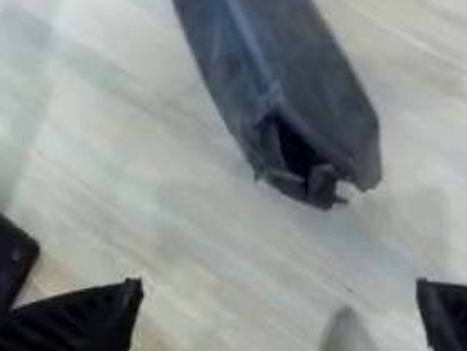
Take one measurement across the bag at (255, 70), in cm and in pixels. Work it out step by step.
Real size ≈ 8.1 cm
Edges: (211, 94), (329, 32)
Size in the image = √((329 − 211)² + (94 − 32)²) = 133 px
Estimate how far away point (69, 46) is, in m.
0.484
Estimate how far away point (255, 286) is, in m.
0.418
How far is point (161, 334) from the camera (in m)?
0.440
